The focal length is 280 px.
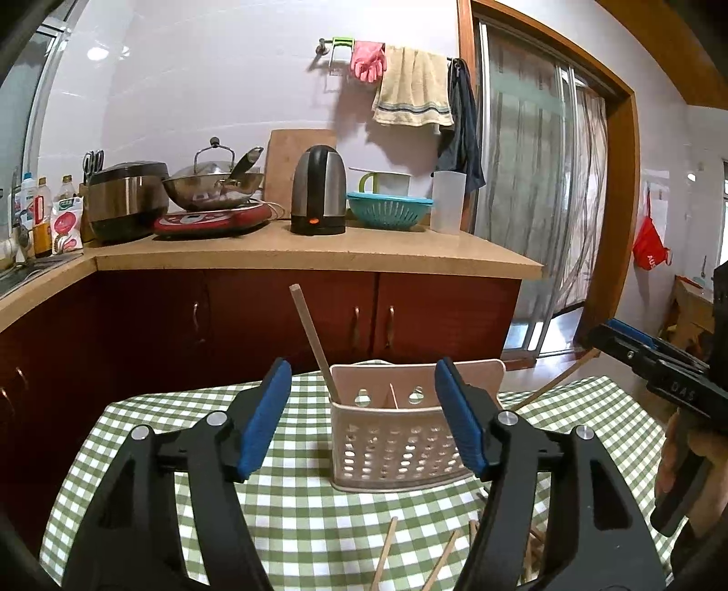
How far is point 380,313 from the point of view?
60.2 centimetres

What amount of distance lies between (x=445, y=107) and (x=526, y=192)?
0.823m

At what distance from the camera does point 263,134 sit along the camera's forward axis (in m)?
0.912

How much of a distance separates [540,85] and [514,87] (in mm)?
232

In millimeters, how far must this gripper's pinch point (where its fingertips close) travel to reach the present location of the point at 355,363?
529

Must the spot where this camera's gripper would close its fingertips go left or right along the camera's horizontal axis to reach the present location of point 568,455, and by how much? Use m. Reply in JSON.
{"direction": "right", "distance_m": 0.059}

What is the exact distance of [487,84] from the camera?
977mm

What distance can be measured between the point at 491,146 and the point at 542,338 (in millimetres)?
1219

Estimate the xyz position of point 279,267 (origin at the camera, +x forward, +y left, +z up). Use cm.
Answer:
(52.5, 16.3, 5.1)

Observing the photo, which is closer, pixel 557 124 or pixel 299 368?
pixel 299 368

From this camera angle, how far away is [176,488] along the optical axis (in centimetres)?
21.4

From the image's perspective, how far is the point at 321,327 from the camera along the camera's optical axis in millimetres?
599

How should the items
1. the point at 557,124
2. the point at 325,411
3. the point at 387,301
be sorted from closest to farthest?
1. the point at 325,411
2. the point at 387,301
3. the point at 557,124

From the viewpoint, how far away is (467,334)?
0.654 meters

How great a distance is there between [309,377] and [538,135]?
1.753 meters

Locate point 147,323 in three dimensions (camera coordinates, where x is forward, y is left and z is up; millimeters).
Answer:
(543, 536, -73)

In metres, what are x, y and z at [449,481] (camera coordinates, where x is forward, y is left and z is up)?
(0.272, -0.103, -0.227)

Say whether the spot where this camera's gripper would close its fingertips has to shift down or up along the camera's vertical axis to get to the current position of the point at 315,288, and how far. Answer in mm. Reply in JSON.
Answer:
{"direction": "up", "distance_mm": 44}

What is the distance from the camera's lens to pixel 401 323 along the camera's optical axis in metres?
0.618

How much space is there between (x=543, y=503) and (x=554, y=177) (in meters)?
1.736

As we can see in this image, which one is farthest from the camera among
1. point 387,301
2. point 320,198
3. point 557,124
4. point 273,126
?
point 557,124

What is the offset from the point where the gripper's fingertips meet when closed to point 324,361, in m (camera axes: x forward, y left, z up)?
(0.062, 0.027, -0.013)

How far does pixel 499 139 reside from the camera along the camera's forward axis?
124.7cm

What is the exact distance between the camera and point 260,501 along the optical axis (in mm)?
232

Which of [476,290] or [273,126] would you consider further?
[273,126]

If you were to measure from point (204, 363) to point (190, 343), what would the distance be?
6.1cm

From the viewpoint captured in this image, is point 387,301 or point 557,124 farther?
point 557,124
